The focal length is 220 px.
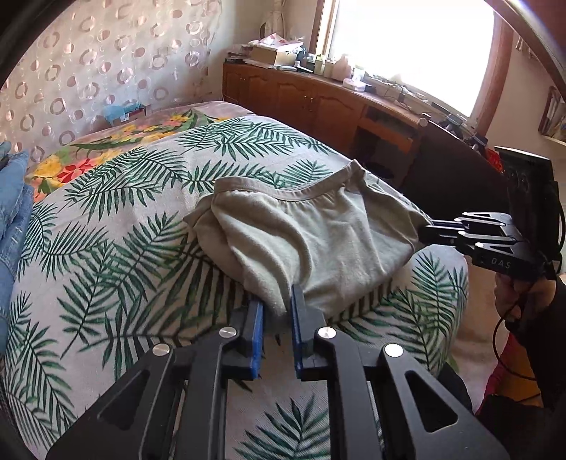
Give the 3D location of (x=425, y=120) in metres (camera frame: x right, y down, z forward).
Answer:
(0.436, -0.348, 0.469)

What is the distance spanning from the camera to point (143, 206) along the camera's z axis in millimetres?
198

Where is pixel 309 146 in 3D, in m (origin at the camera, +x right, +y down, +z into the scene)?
(0.052, -0.149, 0.329)

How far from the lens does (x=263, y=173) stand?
26.0cm

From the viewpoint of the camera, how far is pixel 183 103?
1.496 meters

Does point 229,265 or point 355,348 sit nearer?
point 355,348

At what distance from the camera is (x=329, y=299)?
13.7cm

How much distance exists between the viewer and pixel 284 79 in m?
1.226

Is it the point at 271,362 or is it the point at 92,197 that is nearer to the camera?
the point at 271,362

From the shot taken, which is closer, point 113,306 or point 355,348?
point 355,348

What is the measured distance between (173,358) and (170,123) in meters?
1.182

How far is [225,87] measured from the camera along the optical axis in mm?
1624

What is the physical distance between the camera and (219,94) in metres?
1.668

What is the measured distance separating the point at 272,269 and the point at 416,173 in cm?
76.4

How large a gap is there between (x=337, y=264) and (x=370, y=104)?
3.893 feet

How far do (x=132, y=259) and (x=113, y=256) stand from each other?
0.072 ft

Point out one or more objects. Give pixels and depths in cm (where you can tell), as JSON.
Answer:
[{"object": "pale grey-green pants", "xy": [311, 237], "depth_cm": 16.0}, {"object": "waistband", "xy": [283, 193]}]

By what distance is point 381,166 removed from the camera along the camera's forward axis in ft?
4.442
